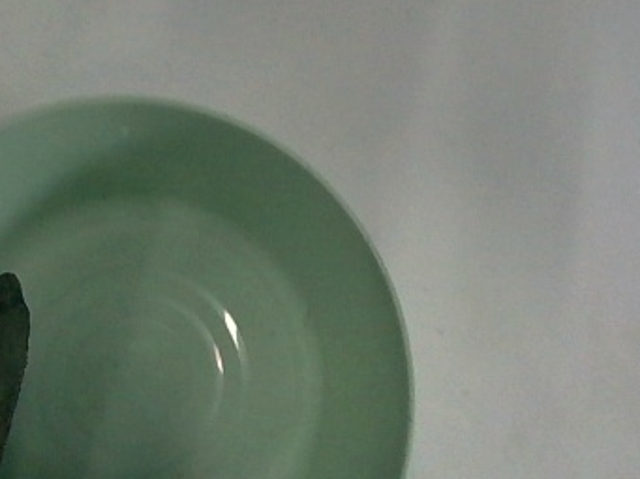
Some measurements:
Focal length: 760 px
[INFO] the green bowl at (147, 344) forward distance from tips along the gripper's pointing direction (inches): 2.4
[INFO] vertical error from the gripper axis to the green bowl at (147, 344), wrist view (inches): down by 2.8
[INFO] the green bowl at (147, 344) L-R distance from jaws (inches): left by 1.6
